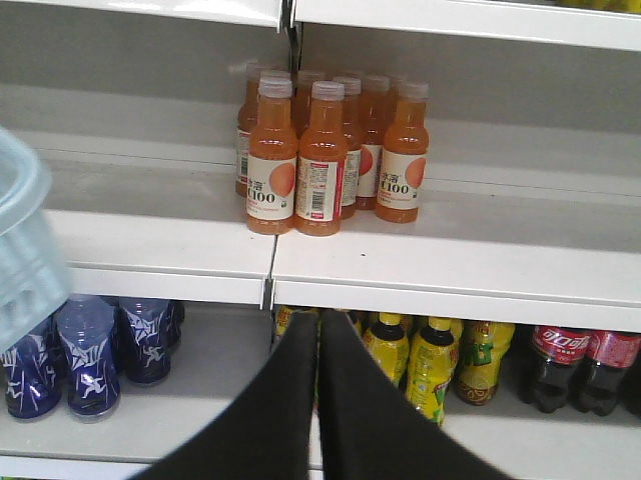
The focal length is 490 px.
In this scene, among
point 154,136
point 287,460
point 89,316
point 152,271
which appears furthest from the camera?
point 154,136

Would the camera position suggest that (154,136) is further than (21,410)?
Yes

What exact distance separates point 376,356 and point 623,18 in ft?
1.573

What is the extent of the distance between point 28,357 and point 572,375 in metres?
0.810

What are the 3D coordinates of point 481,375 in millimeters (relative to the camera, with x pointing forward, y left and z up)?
(779, -252, -236)

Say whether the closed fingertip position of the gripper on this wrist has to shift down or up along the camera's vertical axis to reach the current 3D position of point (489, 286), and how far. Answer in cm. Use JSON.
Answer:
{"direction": "down", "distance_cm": 4.3}

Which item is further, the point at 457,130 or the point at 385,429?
the point at 457,130

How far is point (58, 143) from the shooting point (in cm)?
83.5

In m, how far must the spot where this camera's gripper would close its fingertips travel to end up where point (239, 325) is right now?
0.856

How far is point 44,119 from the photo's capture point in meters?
0.821

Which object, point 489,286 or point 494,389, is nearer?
point 489,286

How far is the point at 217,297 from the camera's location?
557 mm

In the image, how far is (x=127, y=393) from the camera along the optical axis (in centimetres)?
77.1

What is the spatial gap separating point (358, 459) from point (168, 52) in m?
0.815

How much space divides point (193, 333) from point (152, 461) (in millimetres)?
270

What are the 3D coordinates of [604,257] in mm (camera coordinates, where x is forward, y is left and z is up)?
(679, -387, -45)

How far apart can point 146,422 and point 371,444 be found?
75.4cm

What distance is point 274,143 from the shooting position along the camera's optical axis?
2.004 ft

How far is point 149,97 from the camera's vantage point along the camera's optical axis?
2.654ft

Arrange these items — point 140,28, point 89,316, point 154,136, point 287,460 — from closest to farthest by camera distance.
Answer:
point 287,460, point 89,316, point 140,28, point 154,136

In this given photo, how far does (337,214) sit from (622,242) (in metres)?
0.428

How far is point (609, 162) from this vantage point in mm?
857

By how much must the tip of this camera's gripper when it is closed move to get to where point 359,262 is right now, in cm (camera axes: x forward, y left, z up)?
(48.8, -4.9, -1.7)

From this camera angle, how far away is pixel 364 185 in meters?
0.741

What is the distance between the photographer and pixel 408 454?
0.064 meters

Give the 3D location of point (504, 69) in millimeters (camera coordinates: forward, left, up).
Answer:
(793, -293, 246)

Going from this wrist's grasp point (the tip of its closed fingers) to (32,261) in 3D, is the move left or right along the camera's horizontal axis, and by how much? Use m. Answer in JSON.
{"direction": "left", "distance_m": 0.202}
